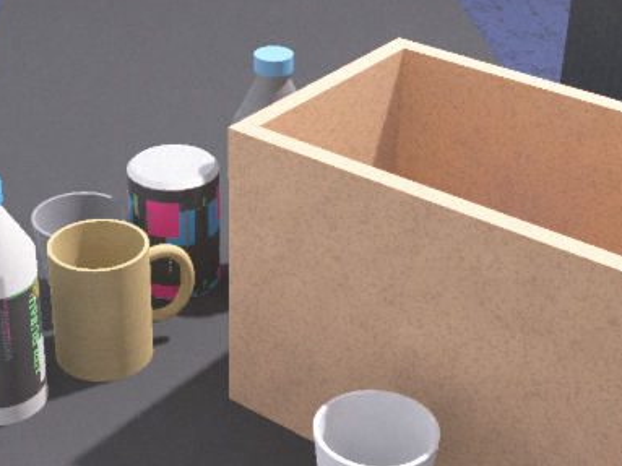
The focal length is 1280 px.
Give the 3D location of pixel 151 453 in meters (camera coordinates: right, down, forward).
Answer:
(-0.110, 0.152, 0.883)

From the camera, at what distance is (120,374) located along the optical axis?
952mm

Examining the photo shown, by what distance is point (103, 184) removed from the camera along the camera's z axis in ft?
3.98

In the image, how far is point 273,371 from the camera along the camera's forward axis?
89.6cm

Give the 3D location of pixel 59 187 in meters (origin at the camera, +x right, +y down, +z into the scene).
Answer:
(-0.239, -0.043, 1.206)

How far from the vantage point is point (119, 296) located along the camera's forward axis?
91.8 cm

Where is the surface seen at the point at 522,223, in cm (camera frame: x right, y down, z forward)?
(11.9, -0.6, 73.1)

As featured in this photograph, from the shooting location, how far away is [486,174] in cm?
95.2

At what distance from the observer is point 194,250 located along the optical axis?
1.02 metres

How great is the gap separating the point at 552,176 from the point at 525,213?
41 millimetres

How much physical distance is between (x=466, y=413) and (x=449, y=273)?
96mm

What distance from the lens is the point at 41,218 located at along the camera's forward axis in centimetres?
102.0

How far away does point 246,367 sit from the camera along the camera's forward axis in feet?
3.00

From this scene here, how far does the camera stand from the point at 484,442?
31.54 inches
